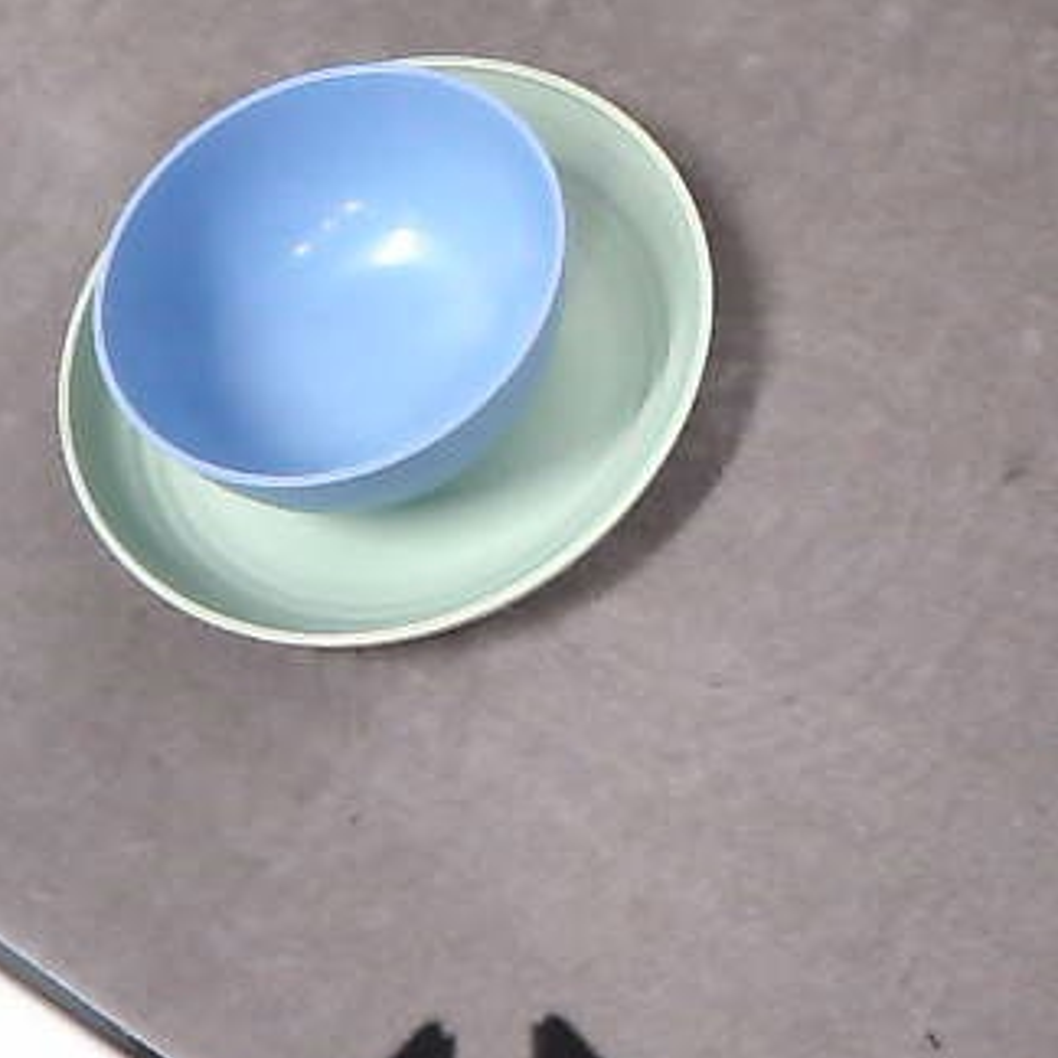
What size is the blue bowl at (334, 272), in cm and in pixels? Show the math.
True size ≈ 13.1 cm
Edges: (102, 287), (560, 287)
Apparent size = 560 − 102 = 458 px
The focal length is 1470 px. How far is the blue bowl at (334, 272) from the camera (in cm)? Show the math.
Distance from the camera = focal length × true size ÷ apparent size = 1470 × 13.1 ÷ 458 = 42.0 cm
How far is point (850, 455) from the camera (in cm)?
41.0
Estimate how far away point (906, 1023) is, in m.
0.356
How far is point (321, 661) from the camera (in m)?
0.427
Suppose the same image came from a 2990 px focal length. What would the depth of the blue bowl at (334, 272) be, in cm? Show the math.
Distance from the camera = focal length × true size ÷ apparent size = 2990 × 13.1 ÷ 458 = 85.5 cm
